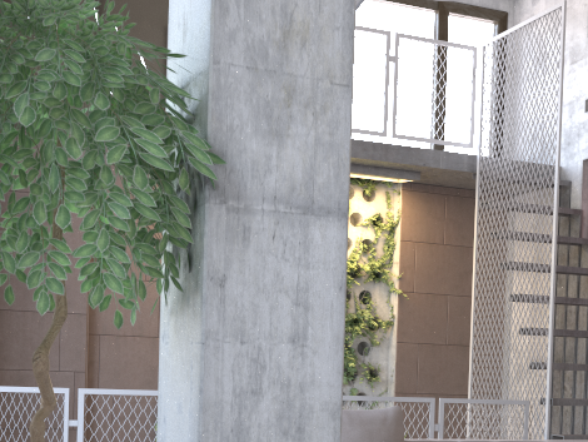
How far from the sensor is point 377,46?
11.3m

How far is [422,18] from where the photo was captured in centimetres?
1151

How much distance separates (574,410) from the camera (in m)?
10.0

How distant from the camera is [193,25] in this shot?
3.20 m

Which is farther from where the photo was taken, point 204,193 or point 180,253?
point 180,253

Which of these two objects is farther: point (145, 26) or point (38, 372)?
point (145, 26)

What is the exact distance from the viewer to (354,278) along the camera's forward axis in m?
10.9

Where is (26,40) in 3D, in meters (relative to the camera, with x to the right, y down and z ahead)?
(-0.71, -0.47, 3.16)

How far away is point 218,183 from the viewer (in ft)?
9.75

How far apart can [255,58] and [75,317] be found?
700 cm

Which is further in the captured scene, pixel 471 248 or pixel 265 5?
pixel 471 248

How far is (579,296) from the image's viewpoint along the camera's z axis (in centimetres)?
1016

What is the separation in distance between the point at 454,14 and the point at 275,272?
9090 millimetres

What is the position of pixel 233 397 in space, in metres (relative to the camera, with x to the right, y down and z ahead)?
(-0.16, 0.47, 2.92)

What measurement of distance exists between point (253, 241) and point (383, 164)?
23.9 feet

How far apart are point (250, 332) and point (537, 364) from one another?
6.56 meters

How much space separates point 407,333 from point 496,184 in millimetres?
1705

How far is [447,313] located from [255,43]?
8.24m

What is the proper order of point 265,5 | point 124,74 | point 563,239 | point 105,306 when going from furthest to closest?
point 563,239 → point 105,306 → point 265,5 → point 124,74

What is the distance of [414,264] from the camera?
10.9 metres

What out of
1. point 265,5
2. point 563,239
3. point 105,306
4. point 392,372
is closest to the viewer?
point 265,5

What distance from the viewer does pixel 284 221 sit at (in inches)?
119

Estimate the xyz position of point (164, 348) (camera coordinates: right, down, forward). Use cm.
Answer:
(-39, 38, 330)
